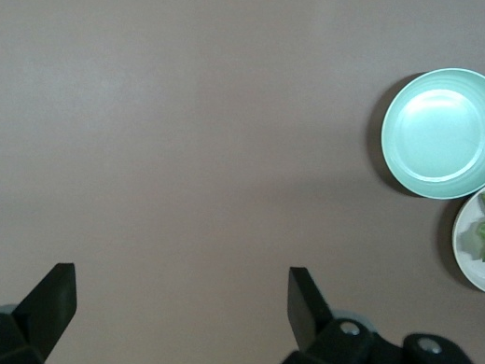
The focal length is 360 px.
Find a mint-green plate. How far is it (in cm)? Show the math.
Location: (441, 124)
Endpoints: (441, 69), (441, 198)
Span in the image = 198 - 69 = 129 px
Physical span ≈ 19.8 cm
Depth = focal length · physical span / span in the image = 360 · 19.8 / 129 = 55.3 cm
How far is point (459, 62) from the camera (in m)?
0.554
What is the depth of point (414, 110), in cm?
55.6
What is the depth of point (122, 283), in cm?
60.1
